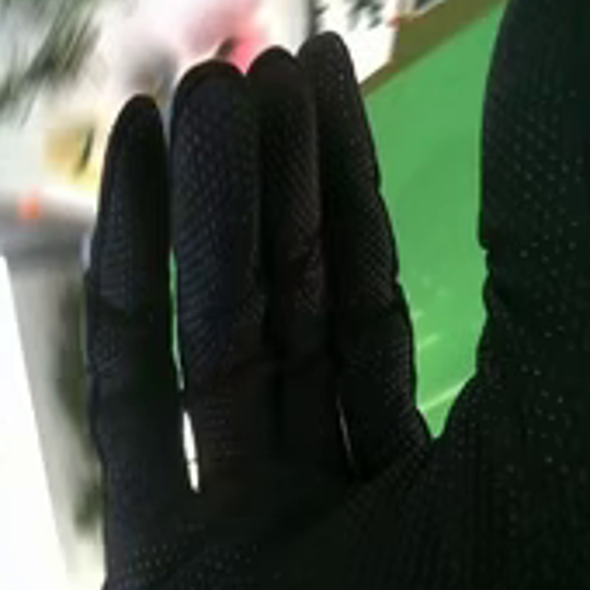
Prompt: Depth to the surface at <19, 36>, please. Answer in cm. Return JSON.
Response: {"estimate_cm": 16.8}

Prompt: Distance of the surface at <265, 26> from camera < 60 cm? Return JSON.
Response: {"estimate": true}

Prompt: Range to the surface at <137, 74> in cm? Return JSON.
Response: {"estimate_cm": 23.5}

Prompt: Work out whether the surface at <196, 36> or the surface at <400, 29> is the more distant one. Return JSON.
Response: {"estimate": "surface at <400, 29>"}

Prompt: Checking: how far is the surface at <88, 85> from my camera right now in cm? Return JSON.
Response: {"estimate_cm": 21.9}

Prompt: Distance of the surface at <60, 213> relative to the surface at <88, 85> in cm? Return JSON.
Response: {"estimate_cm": 13.3}

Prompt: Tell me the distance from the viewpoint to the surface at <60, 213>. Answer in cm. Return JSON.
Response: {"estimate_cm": 32.3}

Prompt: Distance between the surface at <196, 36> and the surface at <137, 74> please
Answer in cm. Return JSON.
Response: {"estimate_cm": 3.8}

